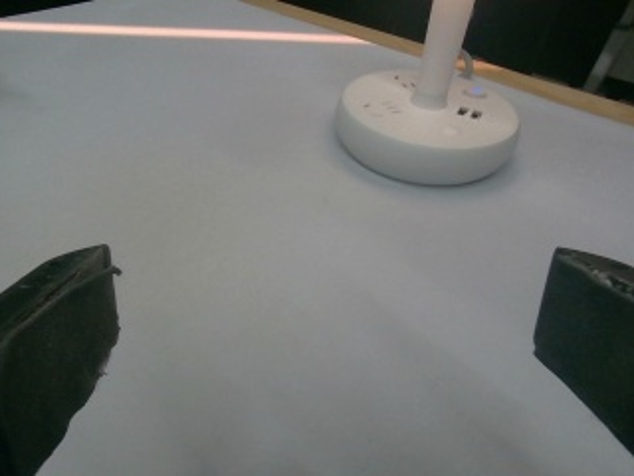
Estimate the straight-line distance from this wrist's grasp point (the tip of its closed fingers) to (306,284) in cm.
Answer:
9.3

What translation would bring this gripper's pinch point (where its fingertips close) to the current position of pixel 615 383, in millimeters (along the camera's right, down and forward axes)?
(48, 17, -40)

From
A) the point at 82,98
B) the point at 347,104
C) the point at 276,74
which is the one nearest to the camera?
the point at 347,104

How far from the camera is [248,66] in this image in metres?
0.395

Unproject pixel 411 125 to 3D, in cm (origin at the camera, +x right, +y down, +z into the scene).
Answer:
(5.6, -6.8, 26.7)

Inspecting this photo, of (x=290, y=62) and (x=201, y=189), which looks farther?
(x=290, y=62)

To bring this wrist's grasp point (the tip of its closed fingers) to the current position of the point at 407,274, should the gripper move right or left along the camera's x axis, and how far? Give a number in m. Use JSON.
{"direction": "right", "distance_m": 0.044}

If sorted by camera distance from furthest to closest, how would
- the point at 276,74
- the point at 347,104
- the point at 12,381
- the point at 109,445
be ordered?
the point at 276,74
the point at 347,104
the point at 109,445
the point at 12,381

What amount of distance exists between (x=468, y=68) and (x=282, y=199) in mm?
264

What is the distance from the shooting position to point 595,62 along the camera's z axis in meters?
1.680

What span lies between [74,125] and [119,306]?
0.180m

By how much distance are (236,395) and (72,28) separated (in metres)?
0.465

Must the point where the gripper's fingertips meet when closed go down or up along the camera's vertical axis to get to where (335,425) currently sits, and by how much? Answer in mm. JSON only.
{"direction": "down", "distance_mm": 61}

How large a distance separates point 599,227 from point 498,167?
0.063 metres

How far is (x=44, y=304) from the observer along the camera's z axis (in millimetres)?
59

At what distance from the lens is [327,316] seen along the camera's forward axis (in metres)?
0.192

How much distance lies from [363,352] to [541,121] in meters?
0.270

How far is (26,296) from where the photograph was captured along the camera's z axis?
62 mm

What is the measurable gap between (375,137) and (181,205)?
12.1 centimetres

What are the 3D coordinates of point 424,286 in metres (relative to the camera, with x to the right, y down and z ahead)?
(0.051, 0.023, 0.210)

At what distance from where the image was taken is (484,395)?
0.171m

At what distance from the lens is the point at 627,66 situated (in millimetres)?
1543

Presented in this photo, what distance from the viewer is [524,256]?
23.2 centimetres

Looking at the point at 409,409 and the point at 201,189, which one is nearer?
the point at 409,409

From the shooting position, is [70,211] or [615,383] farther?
[70,211]

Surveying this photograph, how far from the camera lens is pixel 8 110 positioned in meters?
0.306

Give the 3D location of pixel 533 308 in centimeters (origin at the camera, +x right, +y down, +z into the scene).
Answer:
(9.9, 3.2, 20.6)
